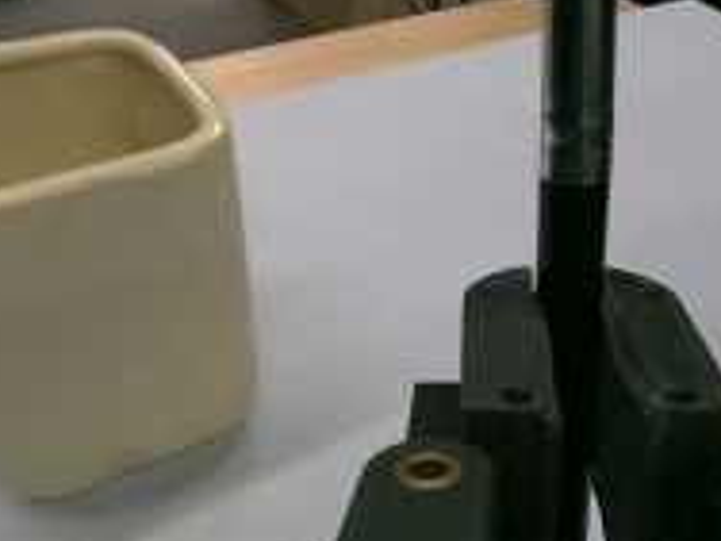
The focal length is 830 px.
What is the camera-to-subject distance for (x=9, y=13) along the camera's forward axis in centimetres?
194.8

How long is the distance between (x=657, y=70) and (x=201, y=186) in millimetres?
373

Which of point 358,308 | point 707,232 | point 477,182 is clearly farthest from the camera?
point 477,182

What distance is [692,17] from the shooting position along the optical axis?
56.7 cm

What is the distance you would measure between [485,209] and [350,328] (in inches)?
3.92

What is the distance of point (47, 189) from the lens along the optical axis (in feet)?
0.633

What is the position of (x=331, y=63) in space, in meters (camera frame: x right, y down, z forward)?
(-0.017, -0.130, 0.530)

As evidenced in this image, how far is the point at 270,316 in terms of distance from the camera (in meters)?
0.319

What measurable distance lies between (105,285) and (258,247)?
0.144 metres

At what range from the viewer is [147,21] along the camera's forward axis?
1.943m

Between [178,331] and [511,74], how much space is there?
12.46 inches

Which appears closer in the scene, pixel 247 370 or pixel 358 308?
pixel 247 370

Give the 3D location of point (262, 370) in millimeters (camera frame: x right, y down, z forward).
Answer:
(-33, 35, 298)

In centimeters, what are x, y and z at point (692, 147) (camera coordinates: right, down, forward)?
(17.6, -6.5, 42.3)

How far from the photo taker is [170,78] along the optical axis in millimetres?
239

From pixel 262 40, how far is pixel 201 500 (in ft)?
5.726

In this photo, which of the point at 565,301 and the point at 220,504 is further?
the point at 220,504

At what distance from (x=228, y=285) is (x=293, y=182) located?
0.533 feet

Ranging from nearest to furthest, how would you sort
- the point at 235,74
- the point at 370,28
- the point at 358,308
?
the point at 358,308
the point at 235,74
the point at 370,28

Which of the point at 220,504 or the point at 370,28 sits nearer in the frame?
the point at 220,504

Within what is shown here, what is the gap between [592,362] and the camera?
0.263 feet

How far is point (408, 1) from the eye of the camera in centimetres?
176.6

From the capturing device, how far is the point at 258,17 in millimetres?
1992
